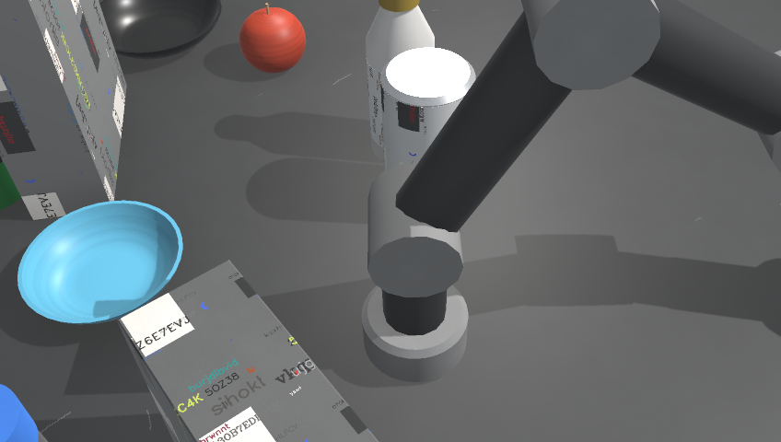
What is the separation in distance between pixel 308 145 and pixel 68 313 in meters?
0.240

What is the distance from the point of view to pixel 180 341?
1.206 feet

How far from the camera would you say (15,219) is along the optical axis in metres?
0.630

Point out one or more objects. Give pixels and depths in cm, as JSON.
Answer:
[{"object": "bowl", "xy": [100, 262], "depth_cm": 59.1}]

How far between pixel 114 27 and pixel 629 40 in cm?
61.2

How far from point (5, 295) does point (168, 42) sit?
0.320 meters

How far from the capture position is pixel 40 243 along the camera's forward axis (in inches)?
22.80

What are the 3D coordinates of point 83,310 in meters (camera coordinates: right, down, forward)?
(-0.217, 0.063, 0.559)

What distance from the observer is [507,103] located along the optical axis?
0.370m

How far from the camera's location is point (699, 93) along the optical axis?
1.293 feet

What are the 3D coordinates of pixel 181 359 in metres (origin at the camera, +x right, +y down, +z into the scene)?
(-0.095, 0.063, 0.361)

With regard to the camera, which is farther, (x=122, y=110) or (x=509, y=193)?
(x=122, y=110)

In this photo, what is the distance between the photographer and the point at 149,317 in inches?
14.87

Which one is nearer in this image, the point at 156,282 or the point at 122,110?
the point at 156,282

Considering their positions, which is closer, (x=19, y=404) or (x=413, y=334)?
(x=19, y=404)

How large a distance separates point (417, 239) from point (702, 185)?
0.320m

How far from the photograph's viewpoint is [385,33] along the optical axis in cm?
58.0

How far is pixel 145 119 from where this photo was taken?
2.340 feet
